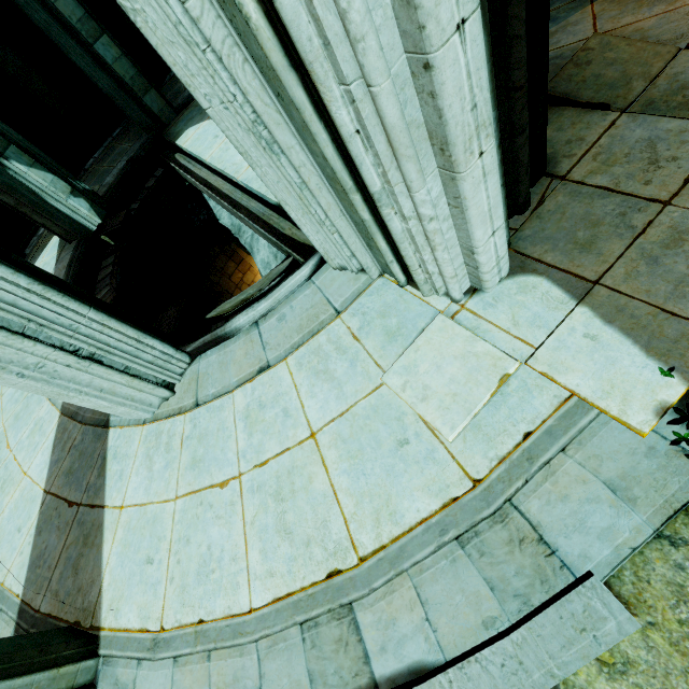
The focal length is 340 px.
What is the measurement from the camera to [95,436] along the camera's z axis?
4.65m

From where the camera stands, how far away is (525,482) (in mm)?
2260

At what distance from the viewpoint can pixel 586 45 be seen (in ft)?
11.1

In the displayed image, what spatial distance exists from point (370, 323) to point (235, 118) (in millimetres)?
1958

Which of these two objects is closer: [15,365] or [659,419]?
[659,419]

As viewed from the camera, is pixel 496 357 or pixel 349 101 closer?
pixel 349 101

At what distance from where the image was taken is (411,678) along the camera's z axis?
2.11 meters

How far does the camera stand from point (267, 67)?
188 centimetres

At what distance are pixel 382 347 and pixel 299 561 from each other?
1886 millimetres

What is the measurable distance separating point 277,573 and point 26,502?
4330 mm

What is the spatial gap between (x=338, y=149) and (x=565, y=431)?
2.35 meters

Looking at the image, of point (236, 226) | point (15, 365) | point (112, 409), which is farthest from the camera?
point (236, 226)

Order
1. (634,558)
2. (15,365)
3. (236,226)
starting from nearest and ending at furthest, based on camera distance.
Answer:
(634,558) → (15,365) → (236,226)

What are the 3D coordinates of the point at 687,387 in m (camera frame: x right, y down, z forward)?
(2.07, 0.26, 2.08)

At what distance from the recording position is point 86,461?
450 centimetres

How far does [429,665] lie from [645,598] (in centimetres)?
127

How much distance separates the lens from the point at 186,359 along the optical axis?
4.34m

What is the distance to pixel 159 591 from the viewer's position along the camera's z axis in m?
3.17

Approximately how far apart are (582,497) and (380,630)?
156 cm

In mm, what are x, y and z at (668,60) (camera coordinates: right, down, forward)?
(2878, -2523, 3064)

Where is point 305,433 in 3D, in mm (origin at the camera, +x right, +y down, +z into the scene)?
(-363, 820, 3180)

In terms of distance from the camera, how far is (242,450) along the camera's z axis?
3422 mm

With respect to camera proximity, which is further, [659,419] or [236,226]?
[236,226]
